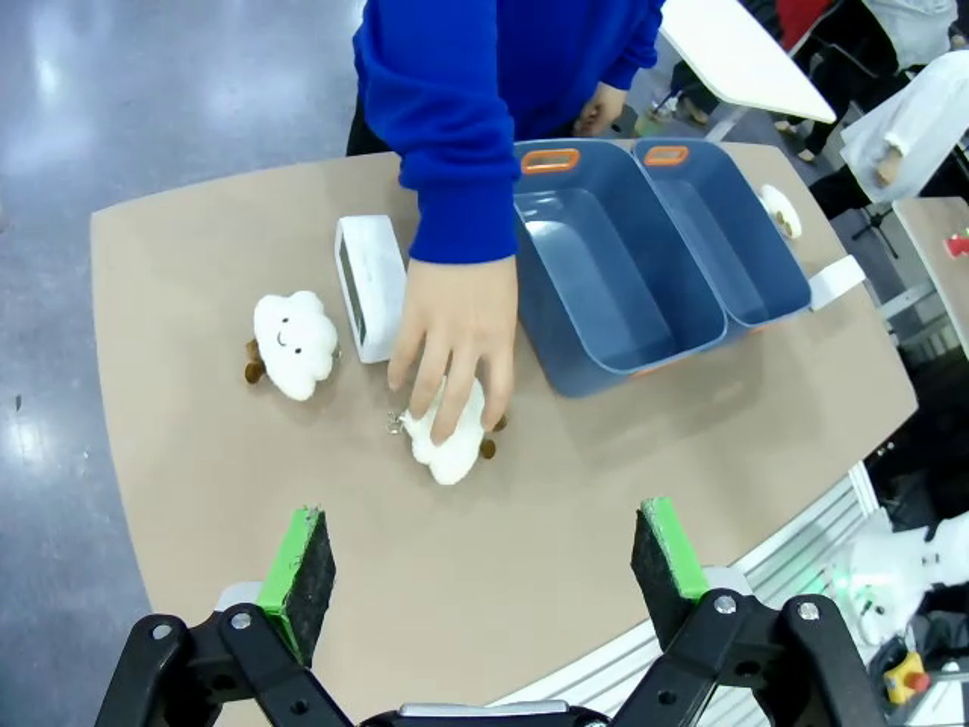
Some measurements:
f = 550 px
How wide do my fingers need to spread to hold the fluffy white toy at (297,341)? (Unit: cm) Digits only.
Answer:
7.2
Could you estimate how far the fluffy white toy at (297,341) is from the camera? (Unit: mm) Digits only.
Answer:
456
